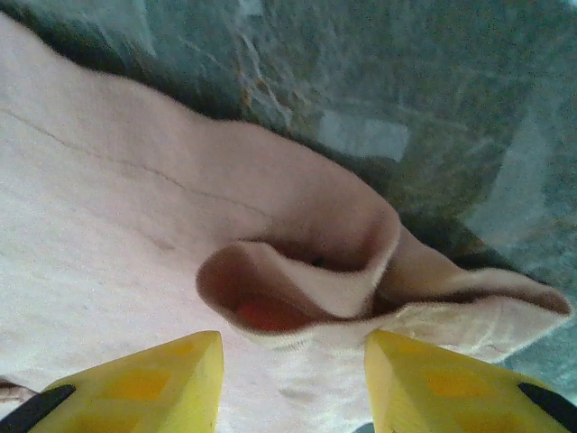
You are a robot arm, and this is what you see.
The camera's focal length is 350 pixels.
Q: What move in the plane at right angles to the fingers makes the tool tip face the pink cloth located at 131,193 head-on (cm)?
A: Left: 3.9 cm and up: 4.0 cm.
Q: Project the fingertip-to-pink cloth located at 131,193 vector onto the approach axis: how long is it (cm)?
A: 0.9 cm.
